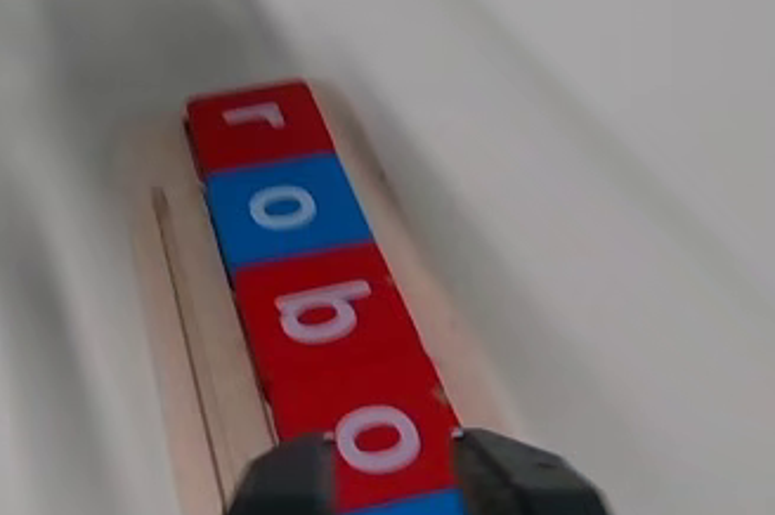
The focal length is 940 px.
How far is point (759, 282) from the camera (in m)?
0.186
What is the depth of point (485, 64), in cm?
23.3
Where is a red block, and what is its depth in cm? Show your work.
Position in the image: (251, 126)
Edge pixels: (192, 138), (320, 114)
Span in pixels = √((320 − 192)² + (138 − 114)²) = 130 px
Actual span ≈ 2.8 cm
Depth = focal length × actual span / span in pixels = 940 × 2.8 / 130 = 20.2 cm
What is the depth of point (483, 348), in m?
0.178
